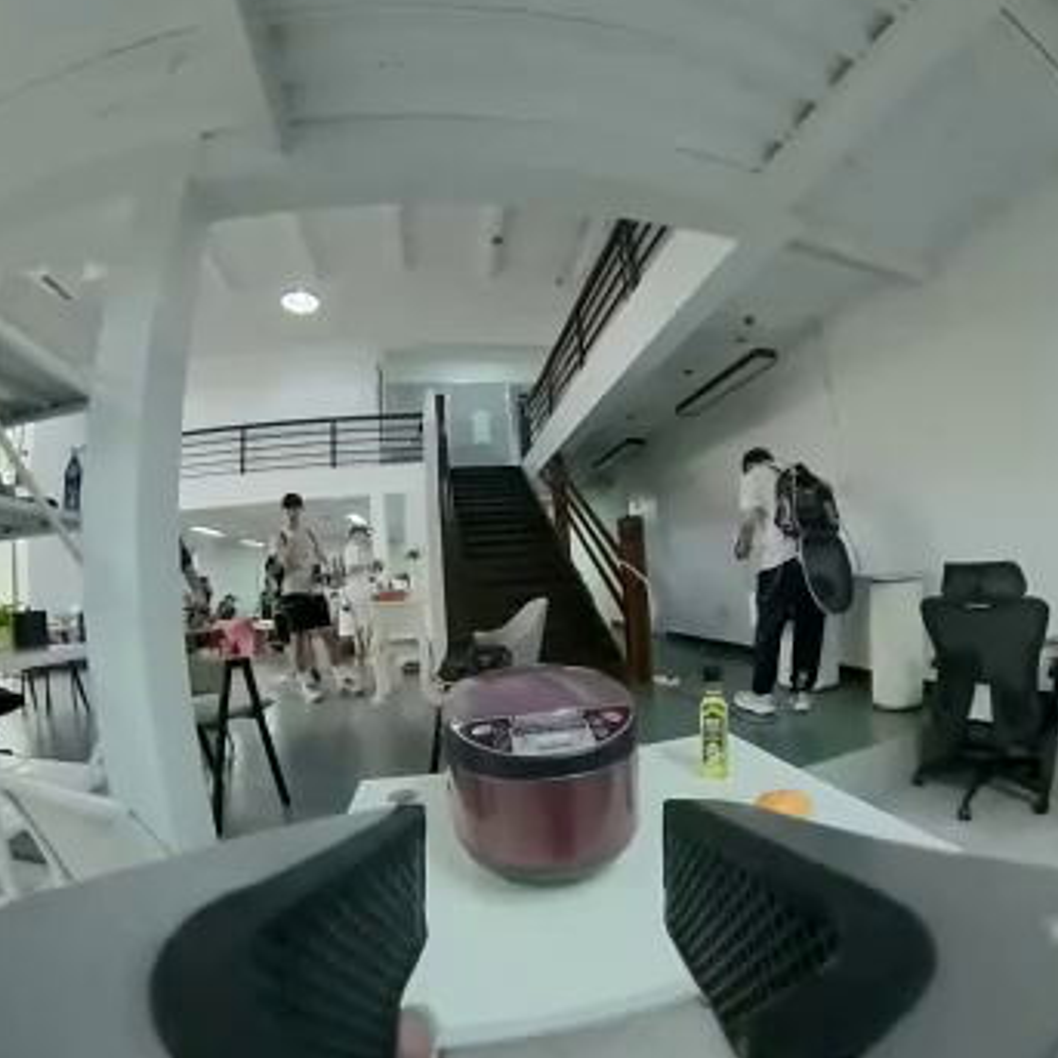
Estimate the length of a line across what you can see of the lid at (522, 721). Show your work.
True span: about 21.9 cm
Endpoints: (445, 721), (633, 721)
Span in pixels = 633 - 445 = 188 px
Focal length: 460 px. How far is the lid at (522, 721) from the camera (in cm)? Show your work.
Distance = focal length * true span / span in pixels = 460 * 21.9 / 188 = 53.6 cm
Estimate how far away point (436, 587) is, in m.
3.146
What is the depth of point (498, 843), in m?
0.473
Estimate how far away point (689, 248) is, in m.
2.166
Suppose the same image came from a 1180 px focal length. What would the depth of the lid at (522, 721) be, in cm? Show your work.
Distance = focal length * true span / span in pixels = 1180 * 21.9 / 188 = 137.5 cm
